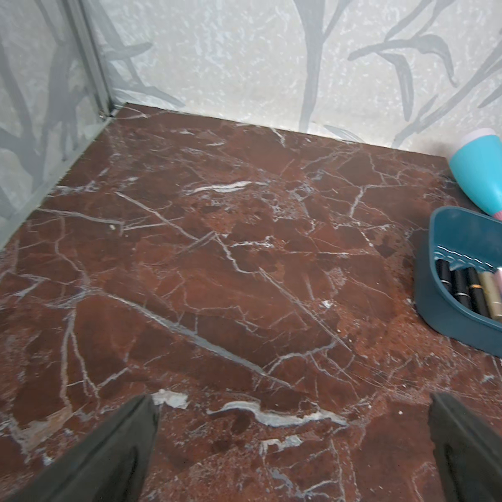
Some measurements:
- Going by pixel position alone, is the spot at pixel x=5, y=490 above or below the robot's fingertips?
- below
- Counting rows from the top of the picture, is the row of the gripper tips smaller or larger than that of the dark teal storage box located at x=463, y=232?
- larger
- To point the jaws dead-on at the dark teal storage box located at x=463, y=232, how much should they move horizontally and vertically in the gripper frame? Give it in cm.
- 24.4 centimeters to the right, 7.1 centimeters down
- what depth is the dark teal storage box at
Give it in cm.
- 39.5 centimeters
